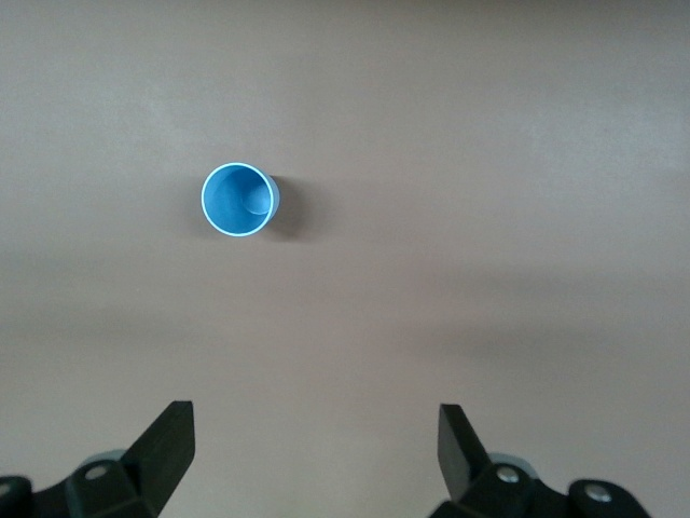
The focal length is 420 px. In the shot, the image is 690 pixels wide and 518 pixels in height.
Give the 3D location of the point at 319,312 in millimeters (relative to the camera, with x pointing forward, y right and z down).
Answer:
(579, -39, 72)

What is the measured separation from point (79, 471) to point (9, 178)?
0.61 m

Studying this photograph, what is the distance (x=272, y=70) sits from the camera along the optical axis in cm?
52.2

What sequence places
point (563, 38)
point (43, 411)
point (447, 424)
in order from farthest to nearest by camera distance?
point (43, 411) > point (563, 38) > point (447, 424)

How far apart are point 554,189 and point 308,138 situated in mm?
327

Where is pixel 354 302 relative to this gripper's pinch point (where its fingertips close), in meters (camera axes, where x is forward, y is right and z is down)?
(0.412, 0.020, -0.002)

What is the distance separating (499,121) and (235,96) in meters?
0.34

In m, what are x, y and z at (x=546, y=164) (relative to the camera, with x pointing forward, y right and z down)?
(0.537, 0.257, -0.124)

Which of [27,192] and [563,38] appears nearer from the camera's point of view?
[563,38]

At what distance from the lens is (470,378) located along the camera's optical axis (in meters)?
0.59

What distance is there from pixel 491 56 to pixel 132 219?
1.676ft

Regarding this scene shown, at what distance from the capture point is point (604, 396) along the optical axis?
0.59 m

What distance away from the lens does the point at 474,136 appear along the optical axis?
53.2 cm

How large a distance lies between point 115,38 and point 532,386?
0.72m

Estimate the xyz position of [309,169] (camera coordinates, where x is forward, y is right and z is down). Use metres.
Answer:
(0.544, -0.049, -0.118)

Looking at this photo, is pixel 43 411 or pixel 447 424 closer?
pixel 447 424

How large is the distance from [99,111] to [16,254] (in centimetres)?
23.2

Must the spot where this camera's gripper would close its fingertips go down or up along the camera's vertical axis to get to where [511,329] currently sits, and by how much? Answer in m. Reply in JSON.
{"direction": "down", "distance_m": 0.036}

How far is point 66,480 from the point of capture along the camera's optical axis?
103 millimetres

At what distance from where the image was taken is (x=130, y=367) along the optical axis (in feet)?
1.96

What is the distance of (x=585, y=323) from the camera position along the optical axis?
57.3 cm

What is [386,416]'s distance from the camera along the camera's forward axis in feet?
1.98

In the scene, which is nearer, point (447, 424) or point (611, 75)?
point (447, 424)

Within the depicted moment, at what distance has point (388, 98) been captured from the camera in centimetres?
52.6

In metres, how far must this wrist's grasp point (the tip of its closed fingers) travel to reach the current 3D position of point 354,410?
0.47

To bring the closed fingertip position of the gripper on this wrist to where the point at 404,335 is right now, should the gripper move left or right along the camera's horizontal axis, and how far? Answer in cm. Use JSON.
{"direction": "right", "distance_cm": 9.0}

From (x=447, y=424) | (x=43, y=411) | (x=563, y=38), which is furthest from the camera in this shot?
(x=43, y=411)
